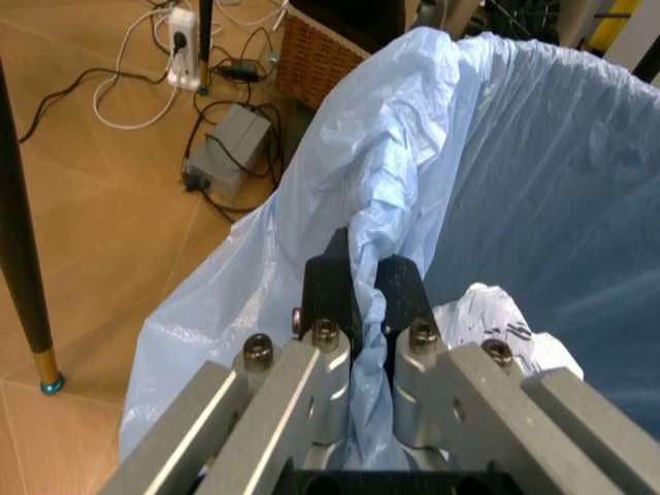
The surface at column 248, row 147 and the light-blue bag at column 413, row 166: which one is nearer to the camera?
I'd say the light-blue bag at column 413, row 166.
The surface at column 388, row 201 and the surface at column 135, row 227: how much farther off is the second one? Measure in inches.
About 25.3 in further away.
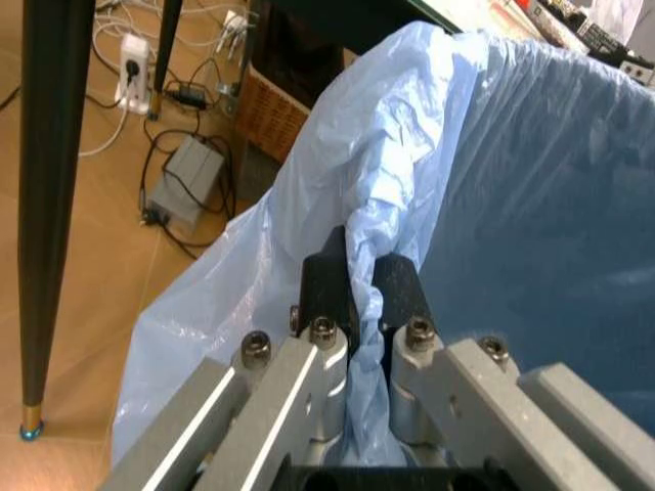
The surface at column 228, row 53 and the surface at column 51, row 204: which one is nearer to the camera?
I'd say the surface at column 51, row 204.
The surface at column 19, row 403 and the surface at column 243, row 186: how much farther off is the second one? Measure in inches.
About 17.4 in further away.
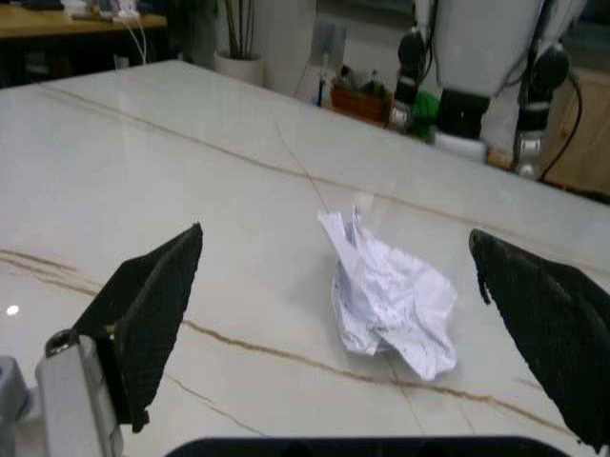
The surface at column 362, row 113 and the surface at column 363, row 280: which one is nearer to the camera?
I'd say the surface at column 363, row 280.
